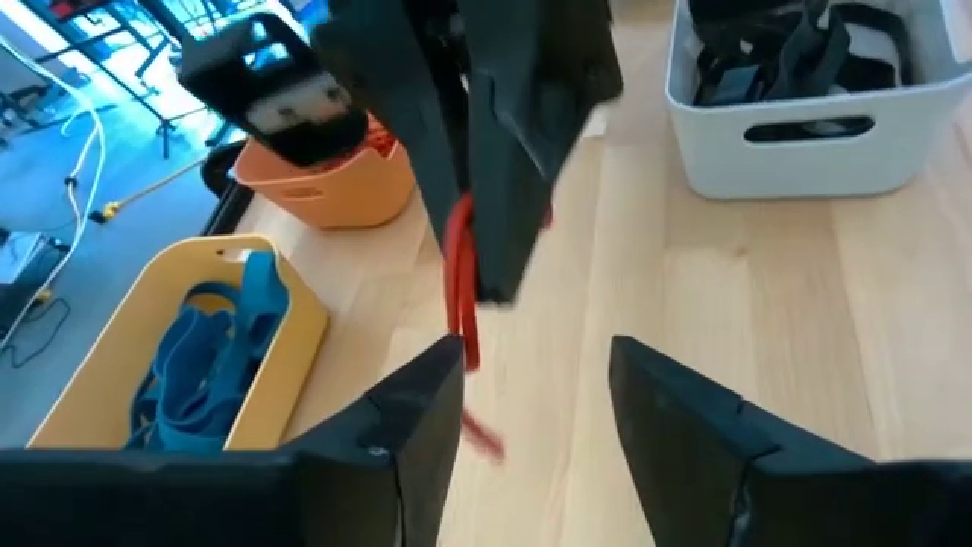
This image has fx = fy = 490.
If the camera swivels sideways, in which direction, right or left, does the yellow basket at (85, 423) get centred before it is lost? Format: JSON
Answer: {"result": "left"}
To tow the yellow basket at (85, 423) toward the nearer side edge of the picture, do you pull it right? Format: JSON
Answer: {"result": "no"}
